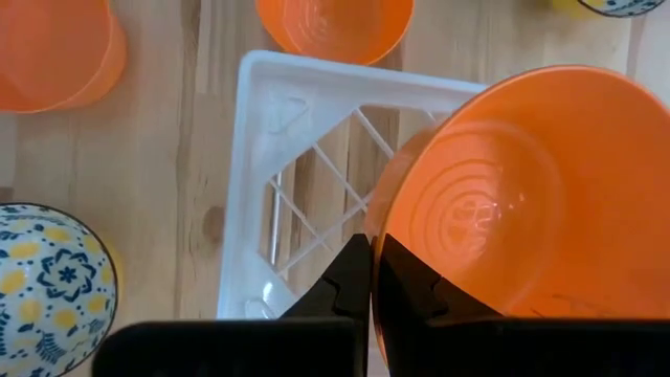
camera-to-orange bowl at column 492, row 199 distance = 14.3 cm
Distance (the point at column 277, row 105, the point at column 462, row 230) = 9.6 cm
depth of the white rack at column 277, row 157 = 15.1 cm
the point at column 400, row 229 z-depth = 13.1 cm
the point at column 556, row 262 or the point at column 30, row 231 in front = the point at column 556, row 262
